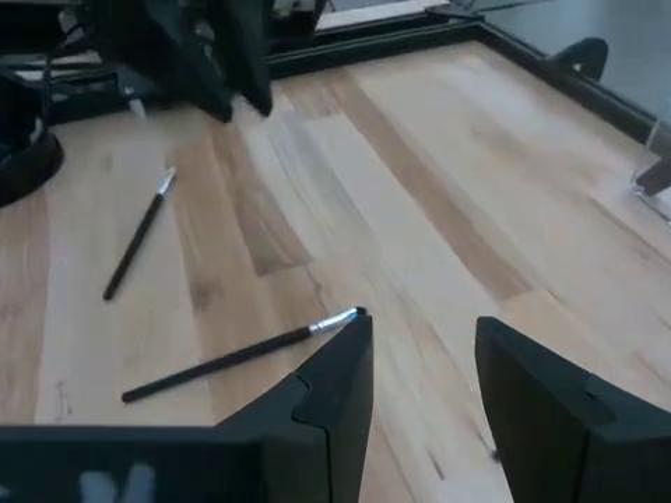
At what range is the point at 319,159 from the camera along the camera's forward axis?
0.40m

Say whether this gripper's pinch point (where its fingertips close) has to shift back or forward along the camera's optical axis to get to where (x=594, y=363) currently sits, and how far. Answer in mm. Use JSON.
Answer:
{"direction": "forward", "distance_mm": 132}

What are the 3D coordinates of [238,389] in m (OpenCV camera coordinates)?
(-0.052, 0.075, 0.252)

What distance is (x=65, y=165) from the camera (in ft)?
1.39

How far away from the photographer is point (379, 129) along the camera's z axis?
43.0cm

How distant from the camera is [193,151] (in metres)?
0.43

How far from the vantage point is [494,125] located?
0.42 m

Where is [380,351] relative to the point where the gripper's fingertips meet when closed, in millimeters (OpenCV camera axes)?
(5, 39, 152)

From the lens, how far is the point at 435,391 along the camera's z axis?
0.24 meters

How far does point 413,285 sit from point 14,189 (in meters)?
0.33

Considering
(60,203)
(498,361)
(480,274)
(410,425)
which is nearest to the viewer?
(498,361)

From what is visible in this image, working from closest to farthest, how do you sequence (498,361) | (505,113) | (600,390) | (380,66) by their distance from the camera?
(600,390), (498,361), (505,113), (380,66)

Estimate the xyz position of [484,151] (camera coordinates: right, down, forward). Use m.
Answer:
(0.133, -0.089, 0.393)

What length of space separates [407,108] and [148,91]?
0.26m

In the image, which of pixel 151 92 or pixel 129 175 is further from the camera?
pixel 151 92

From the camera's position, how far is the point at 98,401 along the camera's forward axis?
0.837 ft

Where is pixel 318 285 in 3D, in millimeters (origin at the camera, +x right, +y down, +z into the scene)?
(-11, 22, 299)

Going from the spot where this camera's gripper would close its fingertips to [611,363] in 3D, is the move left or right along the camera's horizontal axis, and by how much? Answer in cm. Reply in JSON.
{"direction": "right", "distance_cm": 13.3}

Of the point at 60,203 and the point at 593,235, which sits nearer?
the point at 593,235

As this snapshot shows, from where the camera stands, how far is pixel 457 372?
24.5 centimetres

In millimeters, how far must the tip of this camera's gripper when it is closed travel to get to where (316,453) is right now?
59

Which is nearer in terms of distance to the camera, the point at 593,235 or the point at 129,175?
the point at 593,235

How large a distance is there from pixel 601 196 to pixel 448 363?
20.2 cm

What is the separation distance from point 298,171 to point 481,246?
169 millimetres

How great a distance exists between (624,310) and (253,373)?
0.23 meters

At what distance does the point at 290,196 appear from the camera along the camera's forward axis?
1.210 ft

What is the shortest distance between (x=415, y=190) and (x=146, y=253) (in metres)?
0.21
